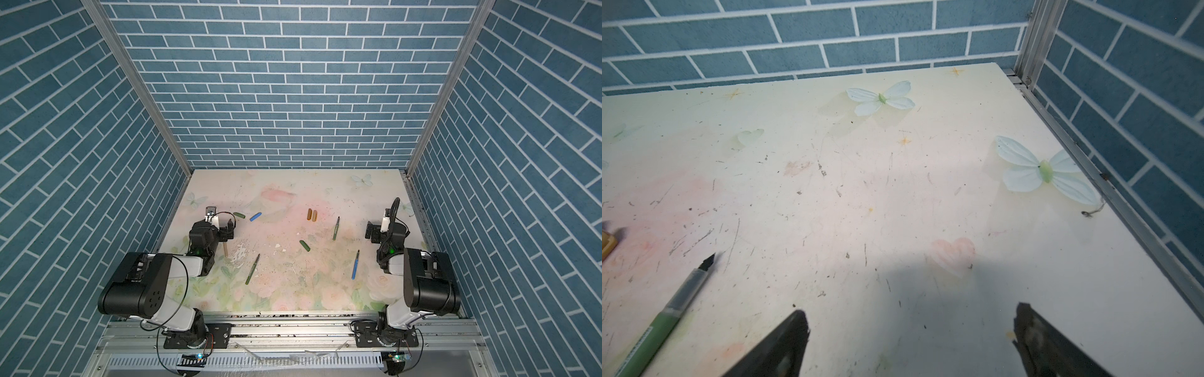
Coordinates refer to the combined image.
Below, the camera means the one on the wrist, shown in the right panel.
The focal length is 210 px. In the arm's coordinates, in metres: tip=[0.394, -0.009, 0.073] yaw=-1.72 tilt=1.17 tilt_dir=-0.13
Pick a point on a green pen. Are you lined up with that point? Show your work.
Green pen: at (667, 316)
Spot straight below the gripper: (910, 342)
Gap right in the picture ≈ -0.170 m
Gap up in the picture ≈ 0.016 m
Picture right, in the arm's axes = (cos(yaw), sin(yaw)) = (cos(-1.72), sin(-1.72)) = (-0.149, -0.989)
Picture up, in the arm's axes = (-sin(yaw), cos(yaw)) = (0.989, -0.149)
Move = gap right * picture right + gap up * picture up = -0.170 * (-0.149, -0.989) + 0.016 * (0.989, -0.149) = (0.041, 0.166) m
Goal = tip + move = (0.394, -0.009) + (0.041, 0.166) = (0.435, 0.157) m
Distance to move = sqrt(0.041^2 + 0.166^2) = 0.171 m
Lined up (within 0.02 m)? 0.171 >= 0.02, so no
